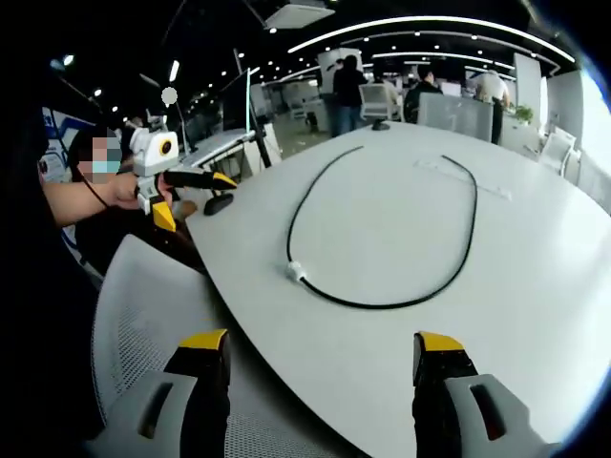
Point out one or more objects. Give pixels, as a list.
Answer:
- grey mesh chair (154,316)
- cable (456,273)

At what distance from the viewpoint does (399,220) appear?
0.381 metres

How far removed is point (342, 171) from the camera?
59.9cm

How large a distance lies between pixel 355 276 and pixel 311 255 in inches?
3.40

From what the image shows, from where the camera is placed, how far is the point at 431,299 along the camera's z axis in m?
0.242

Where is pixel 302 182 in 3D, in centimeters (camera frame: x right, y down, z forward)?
(-3.8, -15.8, 56.9)

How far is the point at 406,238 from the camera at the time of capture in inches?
13.48

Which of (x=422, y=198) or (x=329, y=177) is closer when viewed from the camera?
(x=422, y=198)

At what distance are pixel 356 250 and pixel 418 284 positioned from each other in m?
0.119

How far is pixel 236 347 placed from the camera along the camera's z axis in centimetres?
23.2

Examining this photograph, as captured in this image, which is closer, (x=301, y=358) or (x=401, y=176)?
(x=301, y=358)

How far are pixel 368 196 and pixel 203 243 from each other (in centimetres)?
40.3

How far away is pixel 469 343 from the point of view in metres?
0.177

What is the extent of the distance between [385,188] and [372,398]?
18.05 inches

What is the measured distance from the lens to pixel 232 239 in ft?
1.329

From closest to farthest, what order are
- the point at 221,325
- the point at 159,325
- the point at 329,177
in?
the point at 159,325
the point at 221,325
the point at 329,177

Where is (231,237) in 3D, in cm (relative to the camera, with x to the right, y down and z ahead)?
(-18.2, -0.1, 41.5)

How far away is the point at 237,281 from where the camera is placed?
316mm
